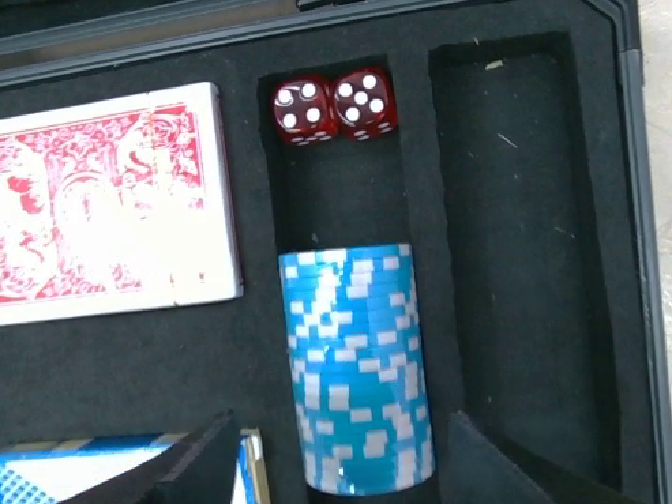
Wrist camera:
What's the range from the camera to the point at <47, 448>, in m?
0.191 metres

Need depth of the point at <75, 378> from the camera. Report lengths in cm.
19.4 centimetres

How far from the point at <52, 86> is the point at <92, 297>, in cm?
6.9 centimetres

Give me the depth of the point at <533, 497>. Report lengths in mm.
81 millimetres

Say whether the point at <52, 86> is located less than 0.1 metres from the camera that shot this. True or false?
false

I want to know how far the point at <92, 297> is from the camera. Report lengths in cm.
18.6 centimetres

